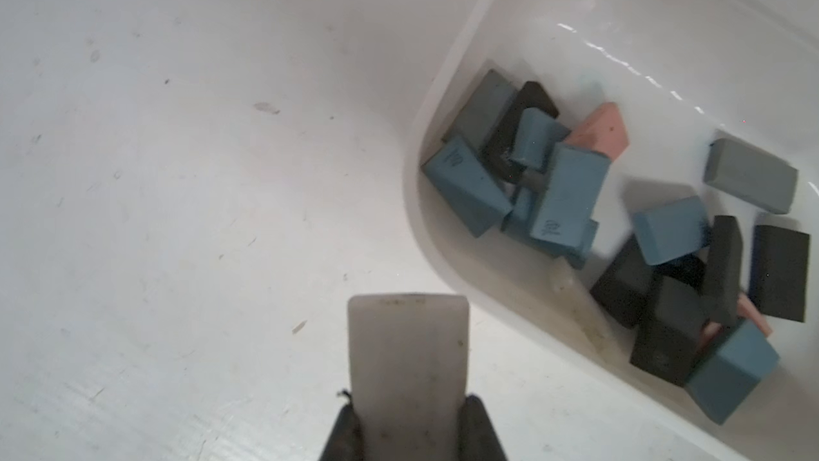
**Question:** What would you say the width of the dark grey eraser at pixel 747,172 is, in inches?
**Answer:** 1.1 inches, roughly.

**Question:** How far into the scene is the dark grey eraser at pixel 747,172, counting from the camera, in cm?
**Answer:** Its depth is about 23.2 centimetres.

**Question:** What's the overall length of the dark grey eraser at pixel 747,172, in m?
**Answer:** 0.049 metres.

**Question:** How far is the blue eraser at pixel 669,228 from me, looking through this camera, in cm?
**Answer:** It's about 21.5 centimetres away.

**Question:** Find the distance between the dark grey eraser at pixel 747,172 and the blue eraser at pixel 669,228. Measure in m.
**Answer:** Roughly 0.060 metres in a straight line.

